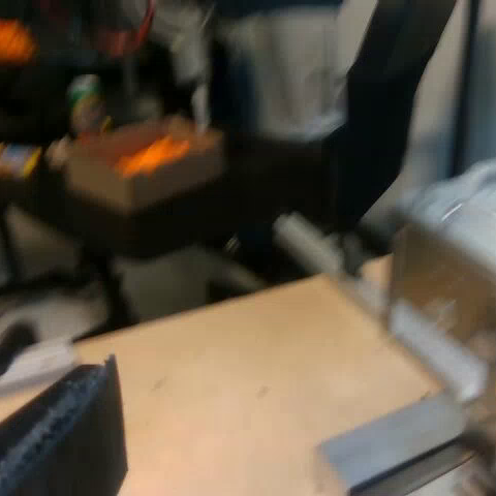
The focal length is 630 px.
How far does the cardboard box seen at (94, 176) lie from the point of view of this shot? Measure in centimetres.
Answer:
It's roughly 119.3 cm from the lens.
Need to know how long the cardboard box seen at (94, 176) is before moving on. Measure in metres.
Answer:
I'd say 0.322 m.
